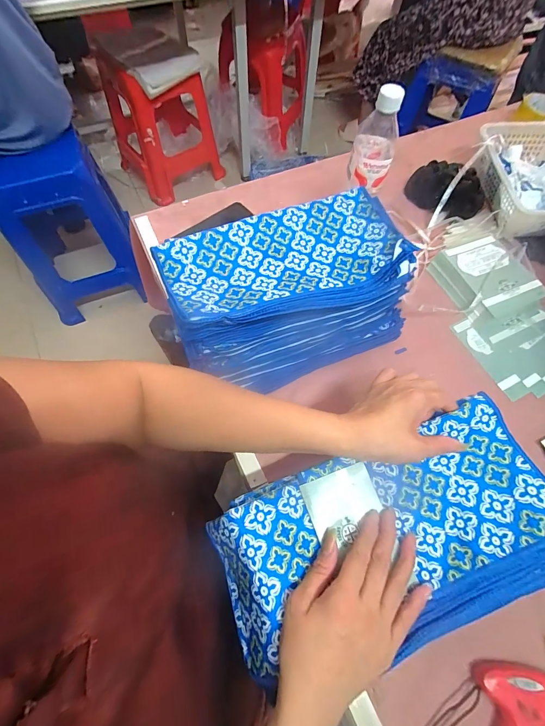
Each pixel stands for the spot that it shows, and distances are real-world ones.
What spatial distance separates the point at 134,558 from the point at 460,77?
6.290 ft

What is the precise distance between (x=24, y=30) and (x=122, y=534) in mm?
1187

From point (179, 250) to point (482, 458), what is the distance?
0.415 meters

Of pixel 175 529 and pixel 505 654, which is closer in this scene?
pixel 175 529

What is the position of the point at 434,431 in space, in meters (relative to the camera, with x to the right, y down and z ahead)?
(0.170, 0.072, 0.346)

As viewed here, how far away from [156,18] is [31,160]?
4.576 ft

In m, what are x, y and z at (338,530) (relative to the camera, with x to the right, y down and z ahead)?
(0.066, 0.167, 0.328)

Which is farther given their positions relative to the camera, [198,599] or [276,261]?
[276,261]

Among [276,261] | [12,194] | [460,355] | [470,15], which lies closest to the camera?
[276,261]

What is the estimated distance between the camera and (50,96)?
87.2 centimetres

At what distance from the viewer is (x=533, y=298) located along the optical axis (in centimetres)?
55.6

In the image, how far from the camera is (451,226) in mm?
638

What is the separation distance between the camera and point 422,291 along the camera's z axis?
1.910 ft

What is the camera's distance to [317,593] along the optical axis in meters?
0.286

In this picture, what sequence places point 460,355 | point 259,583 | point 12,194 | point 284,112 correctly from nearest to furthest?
point 259,583 → point 460,355 → point 12,194 → point 284,112

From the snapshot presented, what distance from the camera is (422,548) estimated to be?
0.328m

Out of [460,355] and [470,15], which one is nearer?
[460,355]

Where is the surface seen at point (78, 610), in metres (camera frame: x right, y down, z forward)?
(-0.109, 0.138, 0.184)

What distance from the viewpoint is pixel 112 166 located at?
69.79 inches

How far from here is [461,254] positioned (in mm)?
588

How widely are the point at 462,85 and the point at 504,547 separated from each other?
1807 mm

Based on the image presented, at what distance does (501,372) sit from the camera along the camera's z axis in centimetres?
52.6

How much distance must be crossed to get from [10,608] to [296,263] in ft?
1.312
